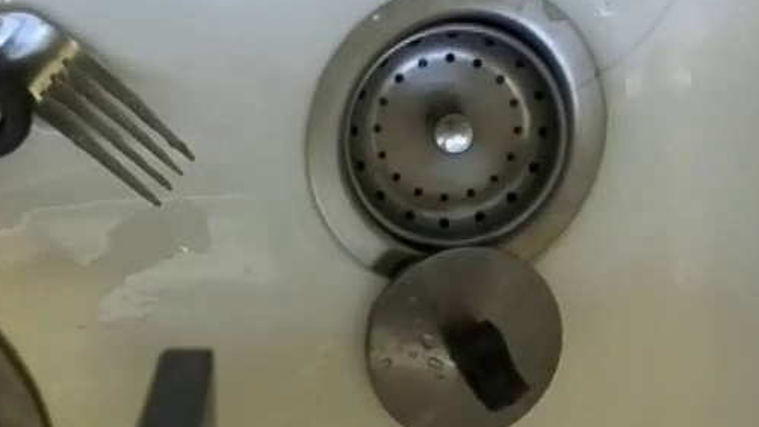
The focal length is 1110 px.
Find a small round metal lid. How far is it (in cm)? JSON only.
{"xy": [463, 327], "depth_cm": 40.1}
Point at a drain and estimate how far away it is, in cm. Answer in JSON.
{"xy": [455, 123], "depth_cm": 39.2}
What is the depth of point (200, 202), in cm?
38.2
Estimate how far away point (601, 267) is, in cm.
42.1
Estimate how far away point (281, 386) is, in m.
0.410
